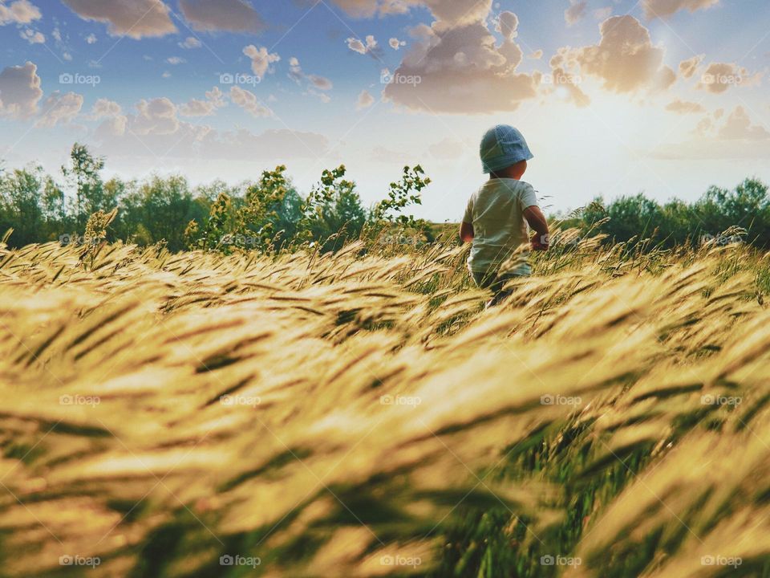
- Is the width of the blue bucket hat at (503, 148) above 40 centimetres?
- no
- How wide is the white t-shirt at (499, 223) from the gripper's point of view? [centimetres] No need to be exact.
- around 27 centimetres
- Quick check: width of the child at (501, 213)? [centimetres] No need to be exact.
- around 33 centimetres
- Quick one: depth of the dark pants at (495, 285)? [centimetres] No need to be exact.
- around 220 centimetres
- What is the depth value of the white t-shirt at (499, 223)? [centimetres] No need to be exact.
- around 263 centimetres
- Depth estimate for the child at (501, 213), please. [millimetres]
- around 2625 millimetres
